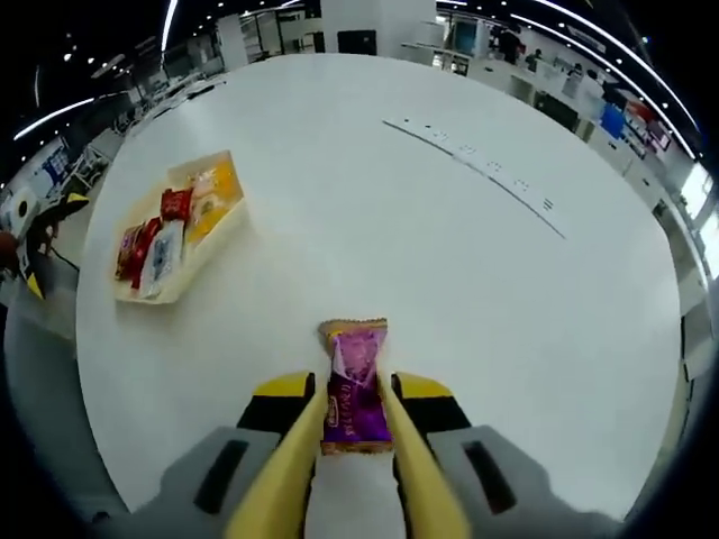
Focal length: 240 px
The distance from the camera to point [467, 156] is twenty-six centimetres.
How much farther point [163, 179] is than point [233, 277] from the camera: five centimetres.
In camera coordinates, point [478, 154] has a depth of twenty-six centimetres.
Measured in 3D, the distance from point [370, 310] to point [467, 156] is twenty-four centimetres.
In this image, the depth of point [370, 310] is roughly sixteen centimetres.
For point [396, 417] versus point [512, 142], the deeper object is point [512, 142].
Point [233, 277] and point [478, 154] are thirty-two centimetres apart.
